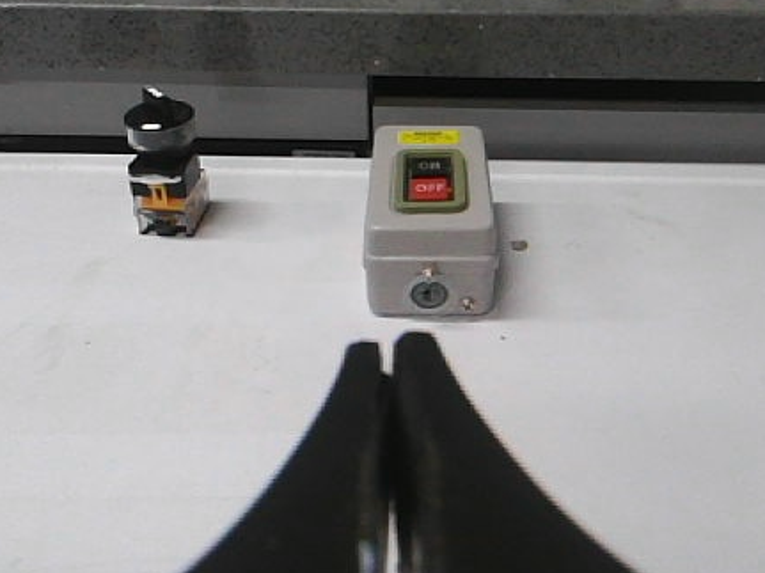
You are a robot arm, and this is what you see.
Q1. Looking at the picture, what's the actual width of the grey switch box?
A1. 0.055 metres

